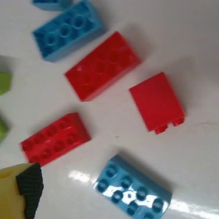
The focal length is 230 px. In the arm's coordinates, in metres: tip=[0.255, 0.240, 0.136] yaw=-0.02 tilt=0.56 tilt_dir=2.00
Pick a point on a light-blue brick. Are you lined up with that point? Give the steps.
Light-blue brick: pixel (133, 192)
Going straight down, the gripper lands at: (169, 134)
Gap right in the image ≈ -0.029 m
Gap up in the image ≈ -0.049 m
Image right, in the arm's axes = (cos(yaw), sin(yaw)) = (cos(-0.02), sin(-0.02)) = (1.000, -0.020)
Image up, in the arm's axes = (-sin(yaw), cos(yaw)) = (0.020, 1.000)
Move = gap right × image right + gap up × image up = -0.029 × (1.000, -0.020) + (-0.049) × (0.020, 1.000) = (-0.030, -0.048) m
Goal = tip + move = (0.255, 0.240) + (-0.030, -0.048) = (0.225, 0.192) m
Length of the move = √((-0.030)² + (-0.048)²) = 0.057 m
Lined up (within 0.02 m)? 0.057 ≥ 0.02, so no
